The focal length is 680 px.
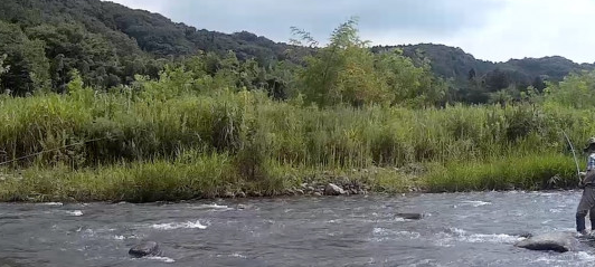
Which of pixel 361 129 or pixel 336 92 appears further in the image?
pixel 336 92

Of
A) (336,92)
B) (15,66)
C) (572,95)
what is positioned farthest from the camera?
(15,66)

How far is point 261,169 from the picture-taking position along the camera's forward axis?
1769 cm

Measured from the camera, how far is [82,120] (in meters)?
19.1

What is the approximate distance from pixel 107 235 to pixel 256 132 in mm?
7803

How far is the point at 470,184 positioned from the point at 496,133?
4.04 meters

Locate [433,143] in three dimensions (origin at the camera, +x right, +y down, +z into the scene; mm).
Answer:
(4236, 323, 21333)

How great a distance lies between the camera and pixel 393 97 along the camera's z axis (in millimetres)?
31755

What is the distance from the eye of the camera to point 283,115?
21.0 metres

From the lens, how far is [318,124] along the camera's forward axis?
68.9 ft

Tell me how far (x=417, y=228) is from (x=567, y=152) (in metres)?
11.6

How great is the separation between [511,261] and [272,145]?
10.1m

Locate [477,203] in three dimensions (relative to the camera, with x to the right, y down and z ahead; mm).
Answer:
(4217, 1661, 16001)

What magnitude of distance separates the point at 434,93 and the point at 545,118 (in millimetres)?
20785

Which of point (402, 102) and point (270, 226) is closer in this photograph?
point (270, 226)

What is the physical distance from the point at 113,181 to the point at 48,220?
3352 millimetres

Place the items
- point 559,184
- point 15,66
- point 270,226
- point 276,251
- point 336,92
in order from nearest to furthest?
point 276,251, point 270,226, point 559,184, point 336,92, point 15,66

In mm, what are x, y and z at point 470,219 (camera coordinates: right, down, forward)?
(3441, 1719, 13545)

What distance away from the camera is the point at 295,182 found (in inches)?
698

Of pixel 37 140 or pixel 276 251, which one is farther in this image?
pixel 37 140

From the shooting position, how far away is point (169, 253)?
10.0 metres

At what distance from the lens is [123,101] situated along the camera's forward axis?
20684 millimetres

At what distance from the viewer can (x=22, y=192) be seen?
15760mm
